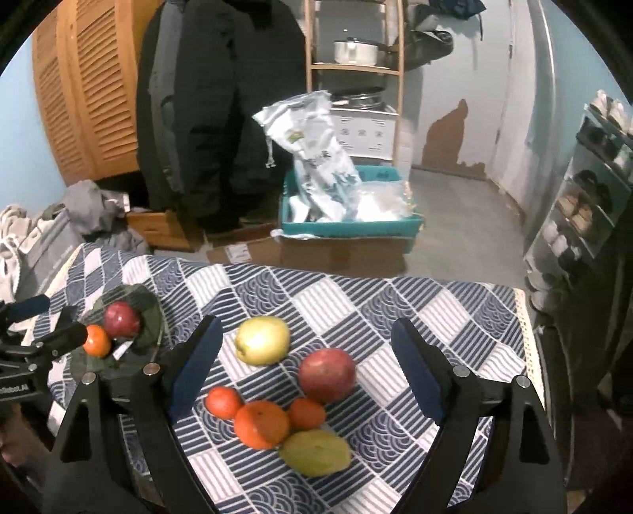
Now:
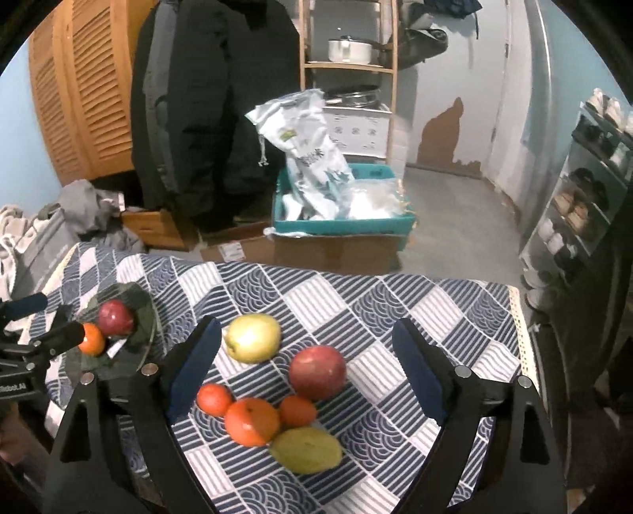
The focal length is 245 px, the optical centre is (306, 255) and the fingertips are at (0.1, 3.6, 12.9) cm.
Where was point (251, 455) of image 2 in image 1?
[260, 457]
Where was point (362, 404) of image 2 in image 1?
[370, 407]
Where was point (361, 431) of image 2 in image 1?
[369, 433]
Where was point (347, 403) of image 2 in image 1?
[356, 405]
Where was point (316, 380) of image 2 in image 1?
[324, 382]
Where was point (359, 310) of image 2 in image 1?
[368, 312]
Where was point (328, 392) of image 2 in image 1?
[337, 395]
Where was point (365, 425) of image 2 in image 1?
[373, 427]
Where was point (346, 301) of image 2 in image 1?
[355, 303]
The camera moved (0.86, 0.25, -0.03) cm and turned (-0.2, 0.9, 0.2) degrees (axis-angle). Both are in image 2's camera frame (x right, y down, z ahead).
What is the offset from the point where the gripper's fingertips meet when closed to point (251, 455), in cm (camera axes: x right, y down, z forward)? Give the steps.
Same point in image 1: (260, 457)
Lens distortion: too large to triangulate
Depth by eye ~ 22.8 cm
Right of the camera ~ -6.9 cm
Down from the camera ~ 25.4 cm
From the fingertips = (right, down, depth) - fingertips = (-6.9, 25.4, 22.8) - (0.1, 3.6, 12.9) = (-7.0, 21.8, 9.9) cm
Between the fingers? no
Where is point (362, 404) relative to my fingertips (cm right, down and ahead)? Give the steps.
Same point in image 1: (370, 407)
Lens distortion: too large to triangulate
Depth by eye ~ 28.4 cm
Right of the camera ~ 7.7 cm
Down from the camera ~ 20.4 cm
From the fingertips = (right, down, depth) - fingertips = (7.7, 20.4, 28.4) - (0.1, 3.6, 12.9) = (7.6, 16.8, 15.5) cm
Between the fingers? no
